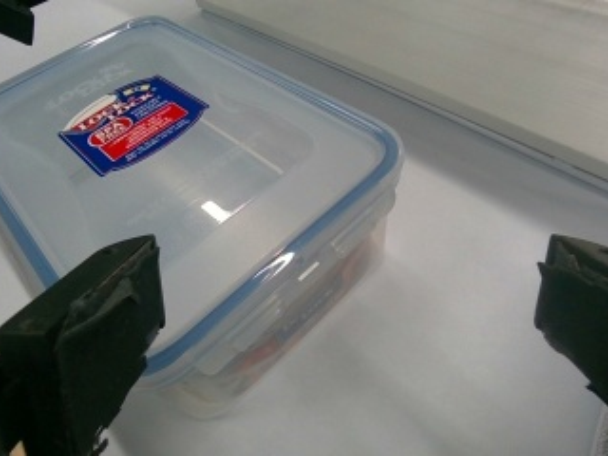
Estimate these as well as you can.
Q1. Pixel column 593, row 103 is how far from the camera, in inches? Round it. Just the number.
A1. 9

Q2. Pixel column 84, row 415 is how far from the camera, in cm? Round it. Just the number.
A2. 6

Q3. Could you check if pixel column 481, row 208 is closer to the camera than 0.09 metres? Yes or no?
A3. No

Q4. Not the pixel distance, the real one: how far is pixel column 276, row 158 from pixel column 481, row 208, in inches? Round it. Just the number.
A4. 4

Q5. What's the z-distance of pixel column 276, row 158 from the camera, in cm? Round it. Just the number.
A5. 16

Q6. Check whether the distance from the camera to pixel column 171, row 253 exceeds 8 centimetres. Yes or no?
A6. Yes

